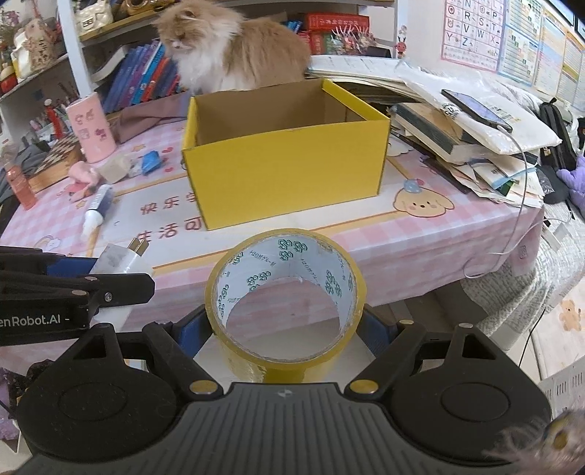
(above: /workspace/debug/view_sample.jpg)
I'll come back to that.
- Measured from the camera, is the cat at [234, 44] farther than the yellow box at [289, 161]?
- yes
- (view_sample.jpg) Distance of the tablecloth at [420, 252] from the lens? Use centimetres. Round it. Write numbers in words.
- thirty-five centimetres
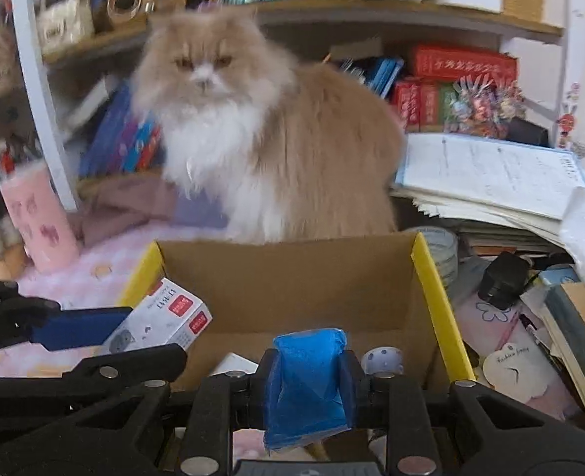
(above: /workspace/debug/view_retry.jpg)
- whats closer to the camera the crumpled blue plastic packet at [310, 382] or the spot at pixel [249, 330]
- the crumpled blue plastic packet at [310, 382]
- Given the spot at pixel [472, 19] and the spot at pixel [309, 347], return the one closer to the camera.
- the spot at pixel [309, 347]
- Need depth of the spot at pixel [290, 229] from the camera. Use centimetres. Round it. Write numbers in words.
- forty-one centimetres
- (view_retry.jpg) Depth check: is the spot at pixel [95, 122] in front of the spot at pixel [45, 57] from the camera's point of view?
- no
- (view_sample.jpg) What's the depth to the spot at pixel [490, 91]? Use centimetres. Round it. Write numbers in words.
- forty-five centimetres
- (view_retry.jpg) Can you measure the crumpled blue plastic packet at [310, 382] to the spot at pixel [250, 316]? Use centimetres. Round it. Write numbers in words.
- twenty-four centimetres
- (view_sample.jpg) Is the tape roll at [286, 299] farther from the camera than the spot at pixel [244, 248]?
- yes
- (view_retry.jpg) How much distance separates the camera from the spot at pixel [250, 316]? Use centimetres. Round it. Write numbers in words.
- thirty-seven centimetres
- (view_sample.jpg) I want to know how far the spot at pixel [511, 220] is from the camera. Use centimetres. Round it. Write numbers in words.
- thirty-six centimetres
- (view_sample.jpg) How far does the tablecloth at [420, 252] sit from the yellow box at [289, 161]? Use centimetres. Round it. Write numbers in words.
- twenty-two centimetres
